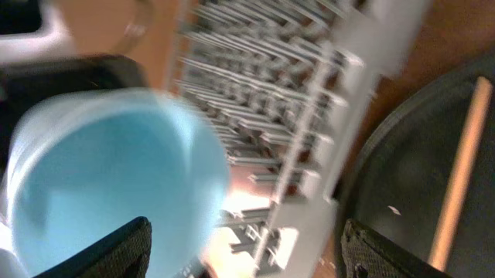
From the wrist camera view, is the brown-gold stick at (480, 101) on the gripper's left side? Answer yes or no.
No
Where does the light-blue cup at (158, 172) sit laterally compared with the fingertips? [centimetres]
Left: 4.6 cm
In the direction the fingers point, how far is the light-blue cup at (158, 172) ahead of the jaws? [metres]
0.040 m
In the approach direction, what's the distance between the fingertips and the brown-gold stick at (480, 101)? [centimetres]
13.0 cm
